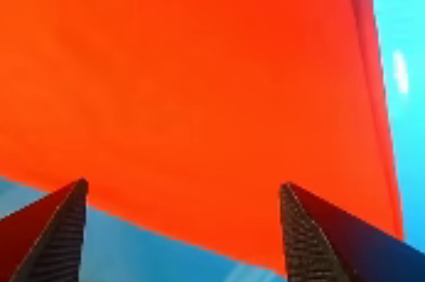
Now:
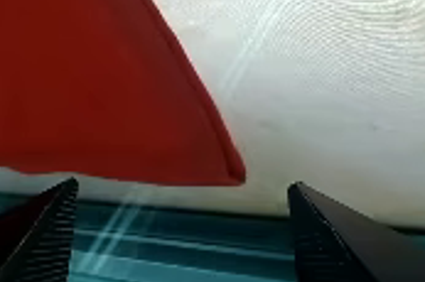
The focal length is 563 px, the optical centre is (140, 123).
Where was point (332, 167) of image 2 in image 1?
out of view
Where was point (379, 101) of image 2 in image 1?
out of view
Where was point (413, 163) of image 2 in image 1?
out of view
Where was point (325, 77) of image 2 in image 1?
out of view
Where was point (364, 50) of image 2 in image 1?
out of view
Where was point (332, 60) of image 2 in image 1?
out of view
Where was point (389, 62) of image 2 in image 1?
out of view
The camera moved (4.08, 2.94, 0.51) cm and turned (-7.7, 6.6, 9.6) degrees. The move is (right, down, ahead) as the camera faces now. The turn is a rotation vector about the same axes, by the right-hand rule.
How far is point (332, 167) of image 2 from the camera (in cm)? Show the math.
Match in image 1: out of view, so can't triangulate
Estimated depth ≈ 26.6 cm
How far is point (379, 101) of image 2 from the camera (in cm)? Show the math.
Match in image 1: out of view, so can't triangulate
Estimated depth ≈ 23.5 cm
